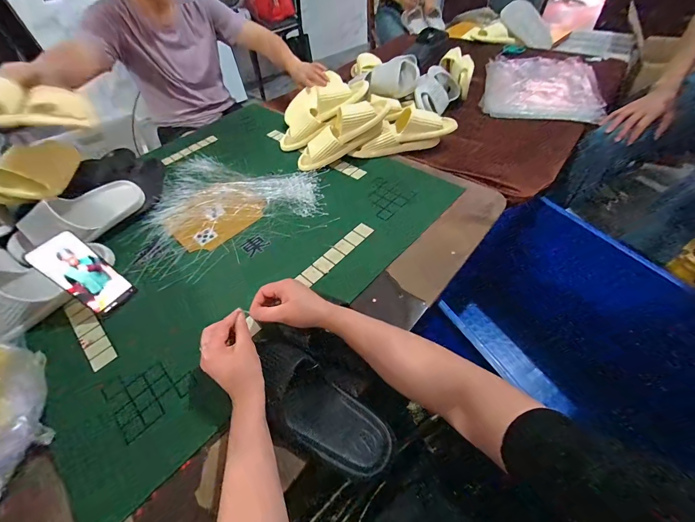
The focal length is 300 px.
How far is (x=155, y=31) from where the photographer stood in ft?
3.368

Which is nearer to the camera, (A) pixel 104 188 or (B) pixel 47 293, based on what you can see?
(B) pixel 47 293

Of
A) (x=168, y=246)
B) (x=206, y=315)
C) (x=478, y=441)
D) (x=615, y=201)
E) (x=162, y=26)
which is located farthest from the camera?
(x=615, y=201)

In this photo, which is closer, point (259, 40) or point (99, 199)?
point (99, 199)

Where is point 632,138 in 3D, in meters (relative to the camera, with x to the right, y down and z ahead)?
(0.708, -0.304, 0.741)

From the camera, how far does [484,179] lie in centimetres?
72.3

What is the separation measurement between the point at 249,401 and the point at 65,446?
29.5 centimetres

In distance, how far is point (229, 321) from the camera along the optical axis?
1.443 ft

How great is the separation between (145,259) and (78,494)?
1.359ft

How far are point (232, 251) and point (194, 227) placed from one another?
0.462ft

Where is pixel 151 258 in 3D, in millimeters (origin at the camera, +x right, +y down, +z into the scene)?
(-428, -6, 654)

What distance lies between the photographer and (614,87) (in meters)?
0.889

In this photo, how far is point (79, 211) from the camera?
655 millimetres

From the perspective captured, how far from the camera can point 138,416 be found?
45.6cm

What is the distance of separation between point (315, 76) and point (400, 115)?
0.372 meters

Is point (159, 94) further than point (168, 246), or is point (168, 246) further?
point (159, 94)

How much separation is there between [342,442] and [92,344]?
0.485 m

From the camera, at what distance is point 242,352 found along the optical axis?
422 millimetres

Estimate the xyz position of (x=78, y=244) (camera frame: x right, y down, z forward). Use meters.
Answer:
(-0.477, -0.030, 0.529)

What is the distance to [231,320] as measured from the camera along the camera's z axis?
44.1cm

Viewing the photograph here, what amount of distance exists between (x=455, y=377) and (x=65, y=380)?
2.032 ft

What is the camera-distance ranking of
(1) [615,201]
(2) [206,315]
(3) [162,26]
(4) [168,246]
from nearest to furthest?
(2) [206,315] → (4) [168,246] → (3) [162,26] → (1) [615,201]

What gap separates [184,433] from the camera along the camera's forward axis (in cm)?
44.3
